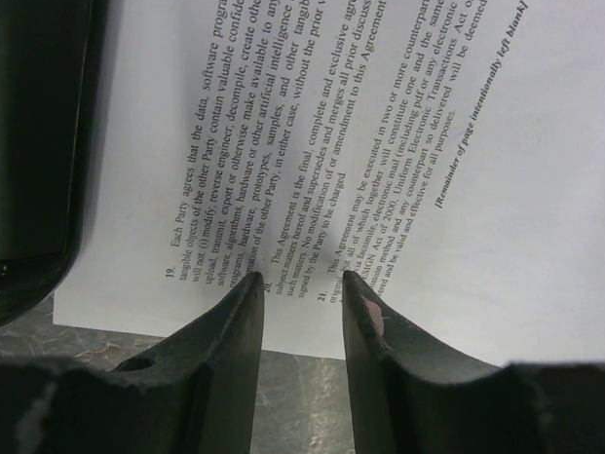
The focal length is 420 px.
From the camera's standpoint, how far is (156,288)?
5.73 inches

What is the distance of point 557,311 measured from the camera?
181 millimetres

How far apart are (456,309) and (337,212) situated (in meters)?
0.070

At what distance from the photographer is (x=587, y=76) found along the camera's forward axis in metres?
0.138

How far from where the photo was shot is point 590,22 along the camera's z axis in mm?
131

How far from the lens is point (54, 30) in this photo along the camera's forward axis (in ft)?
0.311

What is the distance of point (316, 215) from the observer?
14.4 cm

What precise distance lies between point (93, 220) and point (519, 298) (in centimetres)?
16.6

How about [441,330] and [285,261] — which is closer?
[285,261]

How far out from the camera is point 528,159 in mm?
148

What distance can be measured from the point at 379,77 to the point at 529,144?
2.39 inches

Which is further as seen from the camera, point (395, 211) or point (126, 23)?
point (395, 211)

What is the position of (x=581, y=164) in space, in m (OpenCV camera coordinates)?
(0.102, -0.023, 0.152)

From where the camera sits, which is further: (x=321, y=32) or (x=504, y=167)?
(x=504, y=167)

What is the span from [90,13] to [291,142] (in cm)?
6.2

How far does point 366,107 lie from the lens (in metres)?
0.131

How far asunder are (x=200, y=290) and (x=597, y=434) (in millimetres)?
132

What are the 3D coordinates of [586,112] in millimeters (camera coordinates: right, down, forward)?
(98, -40, 144)

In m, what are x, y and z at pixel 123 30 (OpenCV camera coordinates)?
(-0.048, -0.052, 0.112)

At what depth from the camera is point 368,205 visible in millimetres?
145

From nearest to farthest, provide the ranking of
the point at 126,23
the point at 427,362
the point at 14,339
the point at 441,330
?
the point at 427,362, the point at 126,23, the point at 14,339, the point at 441,330

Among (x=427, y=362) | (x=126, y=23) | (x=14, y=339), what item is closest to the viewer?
(x=427, y=362)

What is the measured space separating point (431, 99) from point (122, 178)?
0.326 feet
